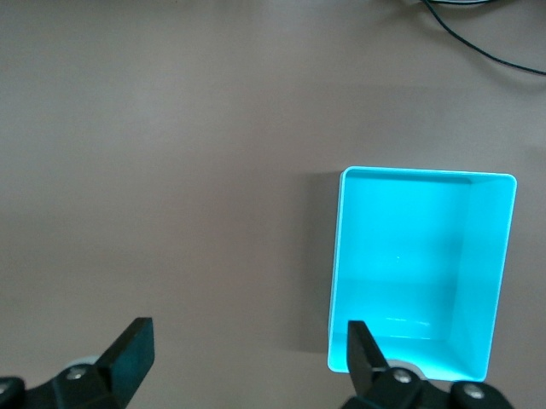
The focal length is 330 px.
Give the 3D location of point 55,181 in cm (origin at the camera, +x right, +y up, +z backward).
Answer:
(-40.2, 4.6, -60.0)

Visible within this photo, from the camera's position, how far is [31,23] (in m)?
0.562

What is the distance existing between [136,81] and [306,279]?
459 millimetres

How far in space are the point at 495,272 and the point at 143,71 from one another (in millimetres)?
650

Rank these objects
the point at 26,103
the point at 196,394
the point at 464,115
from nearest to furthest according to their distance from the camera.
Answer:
the point at 464,115 → the point at 26,103 → the point at 196,394

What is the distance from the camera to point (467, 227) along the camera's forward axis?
1.860 ft

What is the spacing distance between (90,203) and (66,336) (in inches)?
10.90

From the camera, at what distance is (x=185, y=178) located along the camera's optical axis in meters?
0.585

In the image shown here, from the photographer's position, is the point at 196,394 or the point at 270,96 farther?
the point at 196,394

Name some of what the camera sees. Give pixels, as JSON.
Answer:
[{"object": "bin", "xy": [337, 273]}]

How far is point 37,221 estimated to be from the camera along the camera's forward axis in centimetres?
61.3

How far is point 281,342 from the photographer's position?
62.0cm

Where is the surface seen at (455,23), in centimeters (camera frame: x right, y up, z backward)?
(28.8, 29.2, -52.2)

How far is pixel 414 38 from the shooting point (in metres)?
0.530

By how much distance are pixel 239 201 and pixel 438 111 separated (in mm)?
369

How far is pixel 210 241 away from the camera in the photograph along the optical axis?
0.599m

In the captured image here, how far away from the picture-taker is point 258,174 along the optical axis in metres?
0.576
